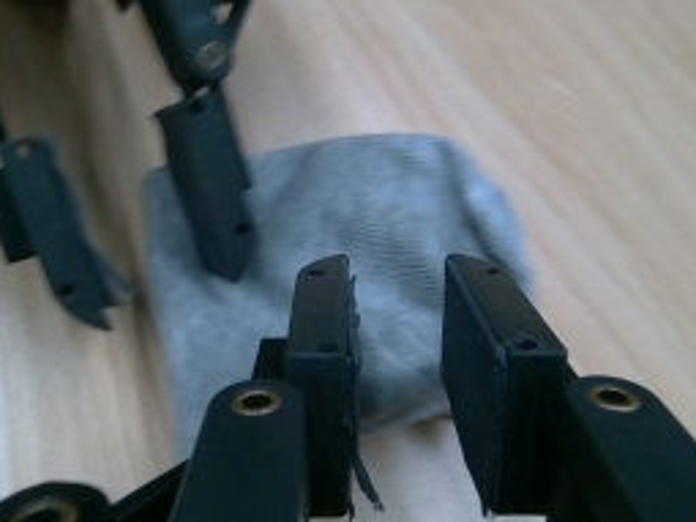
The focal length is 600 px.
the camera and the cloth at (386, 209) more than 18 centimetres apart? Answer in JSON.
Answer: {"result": false}
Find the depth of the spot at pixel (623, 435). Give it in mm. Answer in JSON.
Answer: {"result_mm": 60}
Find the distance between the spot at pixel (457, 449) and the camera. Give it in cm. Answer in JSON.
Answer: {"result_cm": 14.4}
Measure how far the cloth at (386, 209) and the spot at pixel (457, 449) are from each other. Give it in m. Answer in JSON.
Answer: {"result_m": 0.061}
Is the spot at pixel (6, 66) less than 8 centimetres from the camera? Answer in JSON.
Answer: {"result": false}
